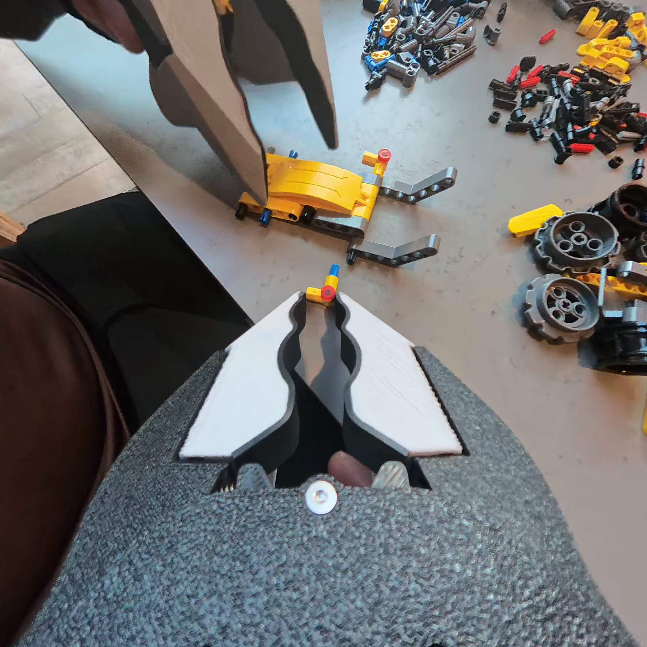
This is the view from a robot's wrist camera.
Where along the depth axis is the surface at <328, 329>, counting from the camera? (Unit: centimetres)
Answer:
15.2 cm
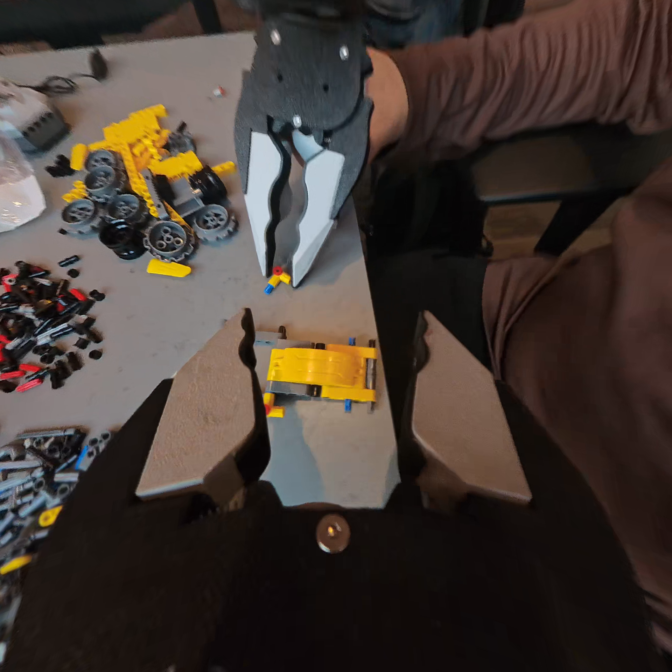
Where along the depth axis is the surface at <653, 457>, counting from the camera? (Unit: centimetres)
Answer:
19.7 cm
